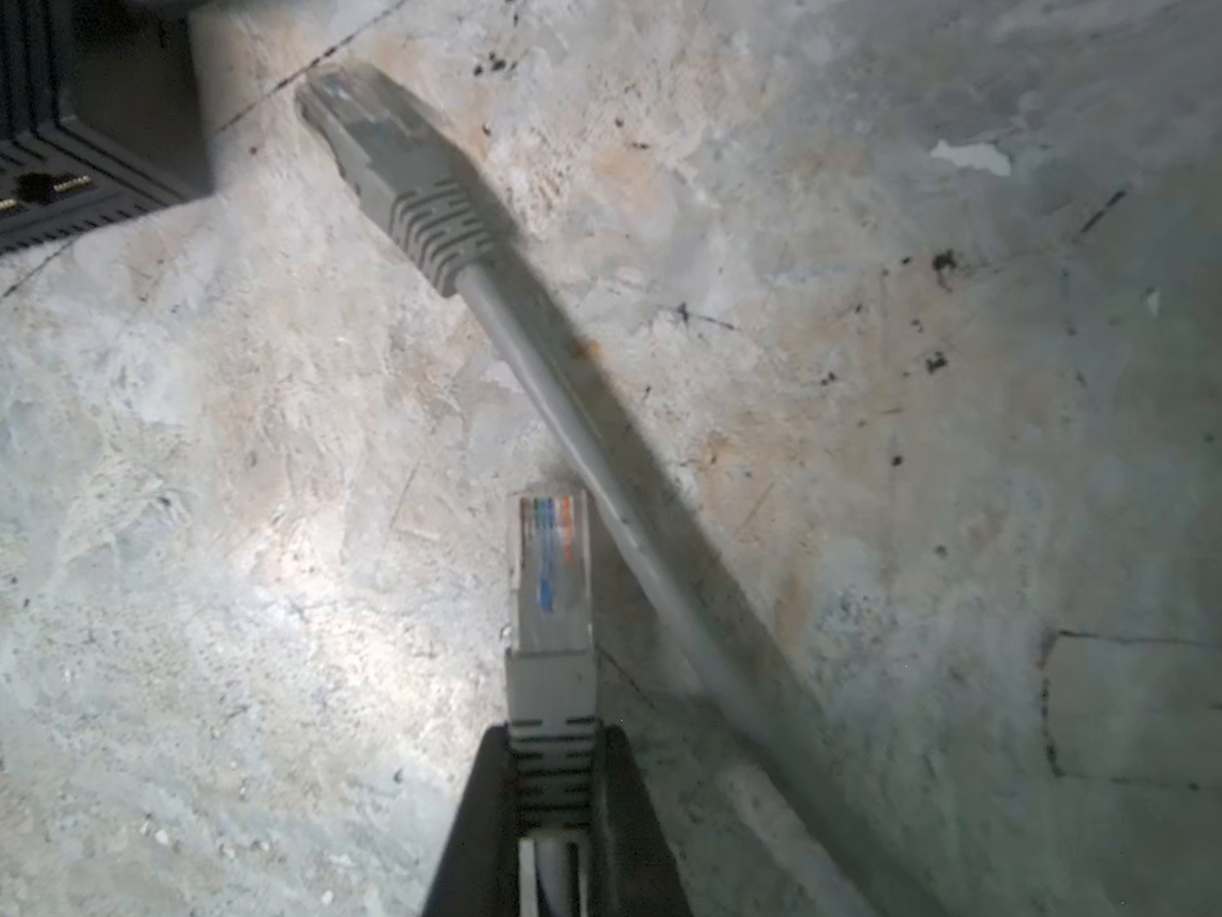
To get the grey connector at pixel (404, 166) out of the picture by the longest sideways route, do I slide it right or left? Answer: right
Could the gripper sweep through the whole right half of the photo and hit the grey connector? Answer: no
